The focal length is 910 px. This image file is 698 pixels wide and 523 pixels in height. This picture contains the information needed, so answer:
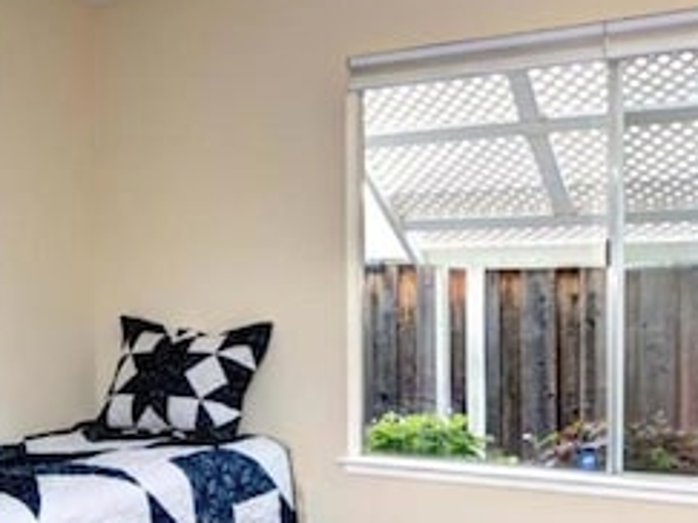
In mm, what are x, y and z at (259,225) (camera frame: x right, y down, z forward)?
(-319, -121, 3442)

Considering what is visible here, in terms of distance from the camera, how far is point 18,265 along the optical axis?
3.51 meters

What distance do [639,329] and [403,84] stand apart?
3.82ft

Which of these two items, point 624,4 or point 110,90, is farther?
point 110,90

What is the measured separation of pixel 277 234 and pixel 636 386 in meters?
1.40

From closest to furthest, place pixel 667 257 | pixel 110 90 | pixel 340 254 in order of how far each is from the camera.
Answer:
pixel 667 257 < pixel 340 254 < pixel 110 90

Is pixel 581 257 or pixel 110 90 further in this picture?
pixel 110 90

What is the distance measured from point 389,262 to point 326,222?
266mm

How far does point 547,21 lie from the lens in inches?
116

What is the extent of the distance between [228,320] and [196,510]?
37.1 inches

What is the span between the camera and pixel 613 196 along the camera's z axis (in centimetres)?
287

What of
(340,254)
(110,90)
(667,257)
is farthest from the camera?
(110,90)

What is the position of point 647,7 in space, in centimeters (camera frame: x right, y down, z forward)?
(90, -75, 278)

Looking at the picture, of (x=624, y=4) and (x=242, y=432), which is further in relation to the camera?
(x=242, y=432)

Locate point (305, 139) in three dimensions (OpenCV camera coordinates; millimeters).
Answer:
(-144, -426, 3368)

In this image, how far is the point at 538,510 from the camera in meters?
2.84

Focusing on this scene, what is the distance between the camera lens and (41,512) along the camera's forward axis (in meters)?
2.23

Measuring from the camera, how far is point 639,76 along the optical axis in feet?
9.37

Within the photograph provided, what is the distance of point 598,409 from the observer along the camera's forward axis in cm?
284

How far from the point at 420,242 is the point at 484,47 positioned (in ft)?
2.27

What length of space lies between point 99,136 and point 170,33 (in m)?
0.52

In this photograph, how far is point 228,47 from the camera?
3562 millimetres

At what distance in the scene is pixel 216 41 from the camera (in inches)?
141
